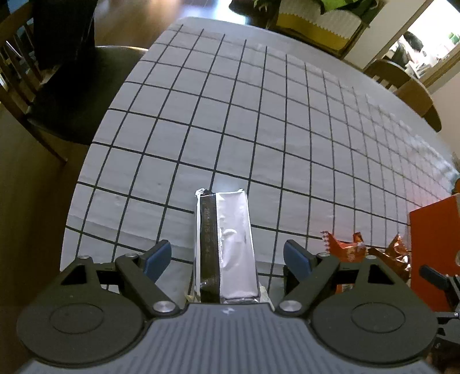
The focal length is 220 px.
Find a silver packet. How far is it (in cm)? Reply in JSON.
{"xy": [226, 273], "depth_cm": 14.8}
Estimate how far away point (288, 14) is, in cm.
122.7
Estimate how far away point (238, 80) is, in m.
0.27
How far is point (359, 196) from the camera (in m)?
0.26
